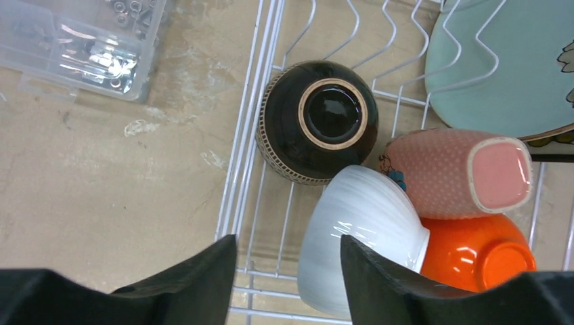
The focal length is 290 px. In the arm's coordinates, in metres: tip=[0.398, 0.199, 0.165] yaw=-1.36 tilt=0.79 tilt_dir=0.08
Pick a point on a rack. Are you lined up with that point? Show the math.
Rack: pixel (262, 196)
Spot straight below the gripper: (268, 209)
Error right in the picture: about -0.006 m
Error up in the picture: about 0.014 m
Picture right, in the arm's axes = (cos(yaw), sin(yaw)) = (cos(-1.36), sin(-1.36)) = (0.209, -0.978)
Picture up, in the arm's axes = (-sin(yaw), cos(yaw)) = (0.978, 0.209)
Move = error right * picture right + error up * picture up = -0.006 * (0.209, -0.978) + 0.014 * (0.978, 0.209) = (0.012, 0.009) m
Target = tip + move = (0.398, 0.199) + (0.012, 0.009) = (0.410, 0.208) m
Length of the move = sqrt(0.012^2 + 0.009^2) = 0.015 m
Lined up (within 0.02 m)? 0.015 < 0.02, so yes
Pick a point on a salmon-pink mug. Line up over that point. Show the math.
Salmon-pink mug: pixel (461, 169)
Spot straight below the gripper: (268, 209)
Error right in the picture: about 0.117 m
Error up in the picture: about 0.035 m
Picture right, in the arm's axes = (cos(yaw), sin(yaw)) = (cos(-1.36), sin(-1.36)) = (0.209, -0.978)
Picture up, in the arm's axes = (-sin(yaw), cos(yaw)) = (0.978, 0.209)
Move = error right * picture right + error up * picture up = 0.117 * (0.209, -0.978) + 0.035 * (0.978, 0.209) = (0.059, -0.107) m
Target = tip + move = (0.398, 0.199) + (0.059, -0.107) = (0.457, 0.092) m
Length of the move = sqrt(0.059^2 + (-0.107)^2) = 0.122 m
Lined up before moving (within 0.02 m)? 0.122 >= 0.02, so no
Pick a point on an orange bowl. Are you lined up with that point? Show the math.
Orange bowl: pixel (479, 253)
Spot straight below the gripper: (268, 209)
Error right in the picture: about 0.171 m
Error up in the picture: about -0.033 m
Picture right, in the arm's axes = (cos(yaw), sin(yaw)) = (cos(-1.36), sin(-1.36)) = (0.209, -0.978)
Picture up, in the arm's axes = (-sin(yaw), cos(yaw)) = (0.978, 0.209)
Move = error right * picture right + error up * picture up = 0.171 * (0.209, -0.978) + (-0.033) * (0.978, 0.209) = (0.003, -0.174) m
Target = tip + move = (0.398, 0.199) + (0.003, -0.174) = (0.401, 0.025) m
Length of the move = sqrt(0.003^2 + (-0.174)^2) = 0.174 m
Lined up (within 0.02 m)? 0.174 >= 0.02, so no
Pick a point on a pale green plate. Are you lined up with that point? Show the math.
Pale green plate: pixel (515, 105)
Spot straight below the gripper: (268, 209)
Error right in the picture: about 0.184 m
Error up in the picture: about 0.086 m
Picture right, in the arm's axes = (cos(yaw), sin(yaw)) = (cos(-1.36), sin(-1.36)) = (0.209, -0.978)
Picture up, in the arm's axes = (-sin(yaw), cos(yaw)) = (0.978, 0.209)
Move = error right * picture right + error up * picture up = 0.184 * (0.209, -0.978) + 0.086 * (0.978, 0.209) = (0.123, -0.162) m
Target = tip + move = (0.398, 0.199) + (0.123, -0.162) = (0.521, 0.037) m
Length of the move = sqrt(0.123^2 + (-0.162)^2) = 0.203 m
Lined up (within 0.02 m)? 0.203 >= 0.02, so no
